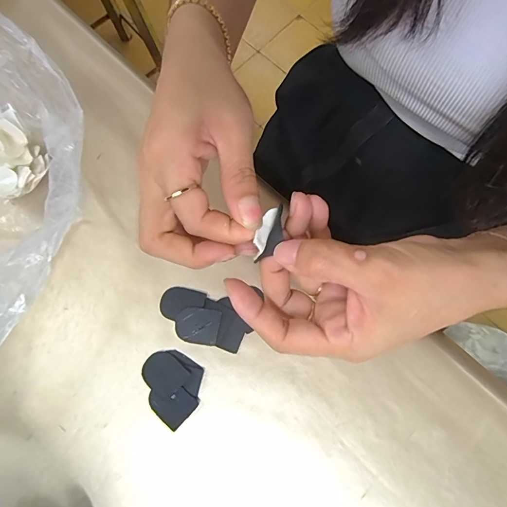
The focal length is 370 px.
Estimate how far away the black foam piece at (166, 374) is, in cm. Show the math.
Opposite edges: (151, 355), (182, 387)
Actual size: about 3.4 cm
Apparent size = sqrt((182 - 151)^2 + (387 - 355)^2) = 45 px
Distance = focal length * actual size / apparent size = 370 * 3.4 / 45 = 28.0 cm
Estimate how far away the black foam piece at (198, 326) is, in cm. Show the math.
Opposite edges: (175, 326), (220, 326)
Actual size: about 3.5 cm
Apparent size = 220 - 175 = 45 px
Distance = focal length * actual size / apparent size = 370 * 3.5 / 45 = 28.8 cm
